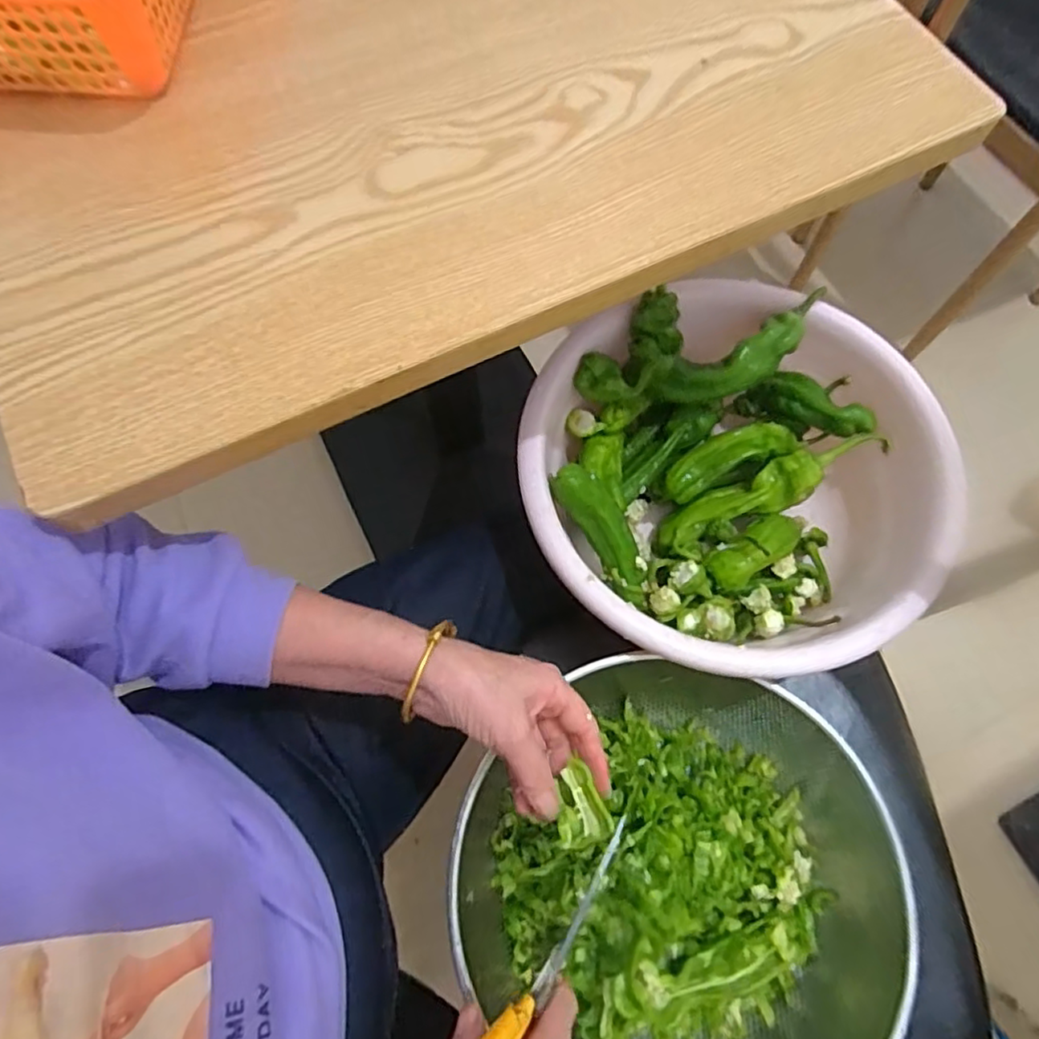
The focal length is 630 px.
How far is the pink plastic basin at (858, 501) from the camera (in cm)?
56.0
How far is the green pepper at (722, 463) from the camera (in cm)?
57.1
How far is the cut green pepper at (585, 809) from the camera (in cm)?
38.4
